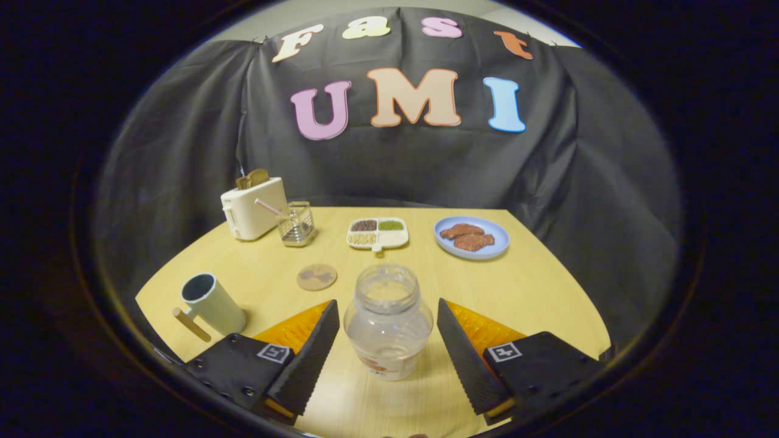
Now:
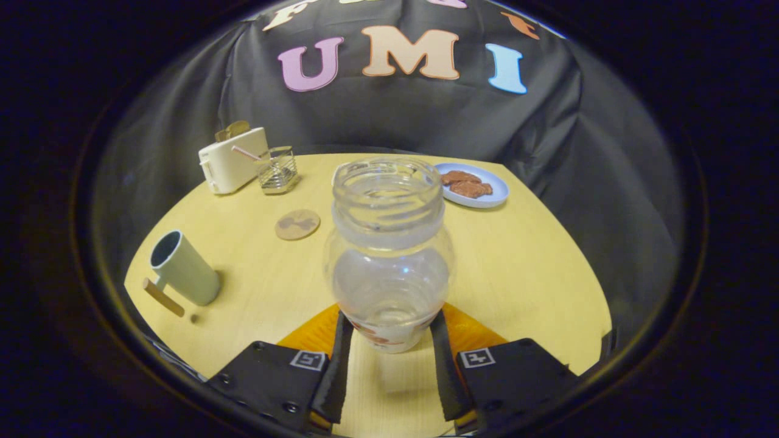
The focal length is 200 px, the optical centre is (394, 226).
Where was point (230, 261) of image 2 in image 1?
[255, 303]
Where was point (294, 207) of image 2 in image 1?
[313, 260]
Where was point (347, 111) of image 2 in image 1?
[359, 163]
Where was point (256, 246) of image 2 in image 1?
[279, 293]
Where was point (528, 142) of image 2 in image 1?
[530, 182]
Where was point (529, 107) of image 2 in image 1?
[529, 145]
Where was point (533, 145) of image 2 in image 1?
[535, 185]
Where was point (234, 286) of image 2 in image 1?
[259, 324]
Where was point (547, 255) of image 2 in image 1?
[544, 297]
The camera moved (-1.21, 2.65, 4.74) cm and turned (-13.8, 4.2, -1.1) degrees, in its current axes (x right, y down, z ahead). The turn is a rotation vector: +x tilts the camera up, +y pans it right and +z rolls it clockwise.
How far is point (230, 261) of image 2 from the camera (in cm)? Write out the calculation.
Match in image 1: (255, 303)
Lens distortion: too large to triangulate
Depth by eye: about 25.0 cm
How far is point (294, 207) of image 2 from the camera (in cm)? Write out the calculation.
Match in image 1: (313, 260)
Lens distortion: too large to triangulate
Depth by eye: about 37.0 cm
